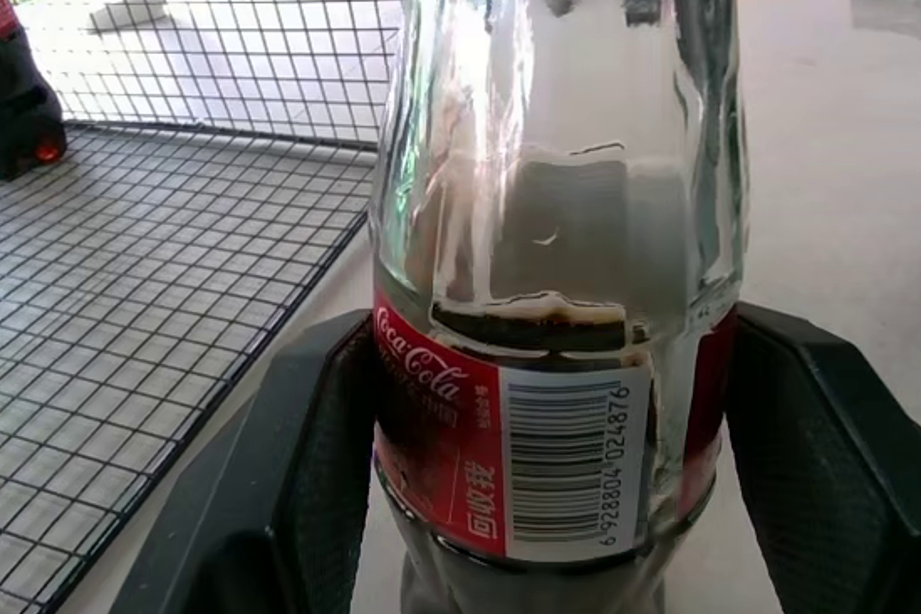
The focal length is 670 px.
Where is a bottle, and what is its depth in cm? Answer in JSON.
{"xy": [589, 398], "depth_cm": 7.1}
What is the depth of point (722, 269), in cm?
7.5
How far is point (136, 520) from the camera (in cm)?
17.5
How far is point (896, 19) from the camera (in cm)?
46.6
